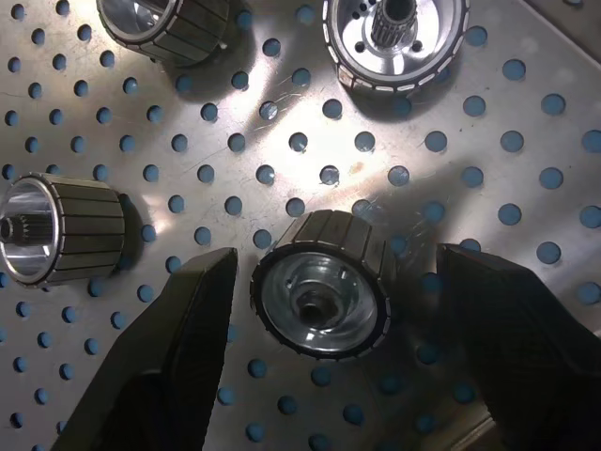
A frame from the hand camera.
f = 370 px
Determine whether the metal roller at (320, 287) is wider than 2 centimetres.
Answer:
Yes
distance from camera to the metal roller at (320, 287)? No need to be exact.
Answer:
9 centimetres
